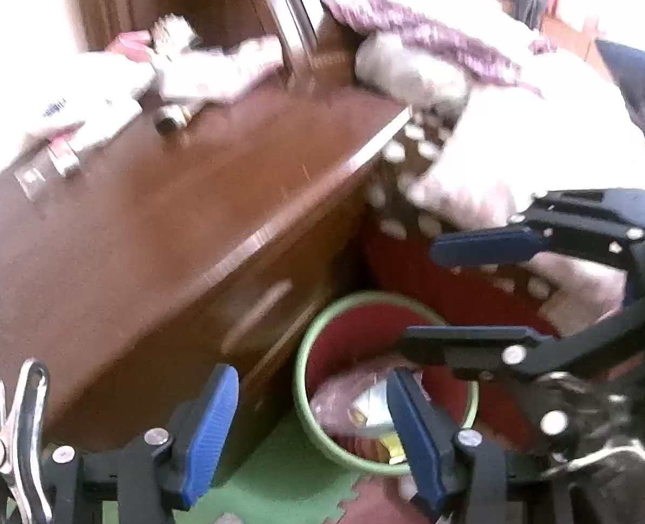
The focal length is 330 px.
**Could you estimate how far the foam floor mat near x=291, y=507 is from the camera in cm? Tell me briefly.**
About 45.8 centimetres.

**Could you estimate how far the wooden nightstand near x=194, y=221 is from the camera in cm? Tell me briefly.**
About 20.1 centimetres.

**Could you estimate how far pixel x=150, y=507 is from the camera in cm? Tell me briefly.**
About 4.9 centimetres.

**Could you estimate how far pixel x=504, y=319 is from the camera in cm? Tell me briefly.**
About 38.7 centimetres.

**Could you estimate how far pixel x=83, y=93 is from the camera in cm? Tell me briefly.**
About 27.1 centimetres.

